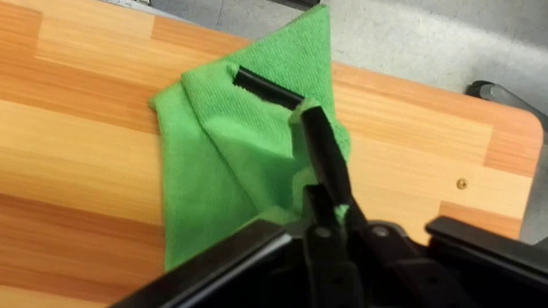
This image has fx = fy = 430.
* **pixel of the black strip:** (x=268, y=88)
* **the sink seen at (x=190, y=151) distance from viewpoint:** no sink in this image
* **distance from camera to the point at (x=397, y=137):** 313 mm
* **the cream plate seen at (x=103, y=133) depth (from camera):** not in the image
